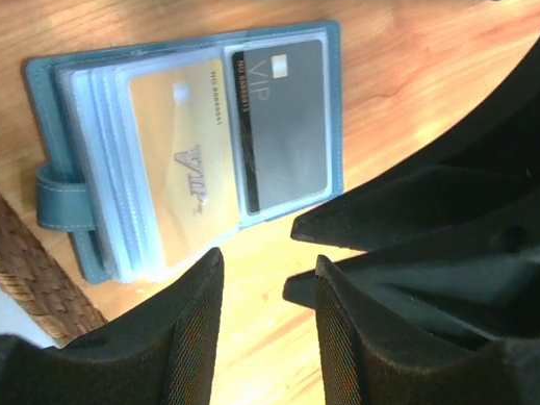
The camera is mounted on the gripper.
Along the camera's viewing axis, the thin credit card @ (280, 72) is 22.8 cm out.
